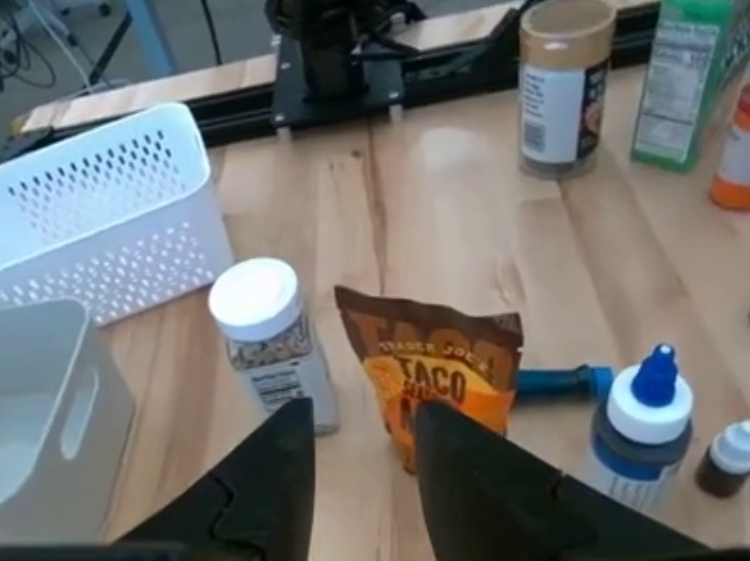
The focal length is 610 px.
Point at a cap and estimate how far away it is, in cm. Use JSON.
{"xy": [254, 293], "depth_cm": 29.7}
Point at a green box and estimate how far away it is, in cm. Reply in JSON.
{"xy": [711, 10], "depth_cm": 36.2}
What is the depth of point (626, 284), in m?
0.382
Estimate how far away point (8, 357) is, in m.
0.403
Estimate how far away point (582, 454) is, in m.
0.315
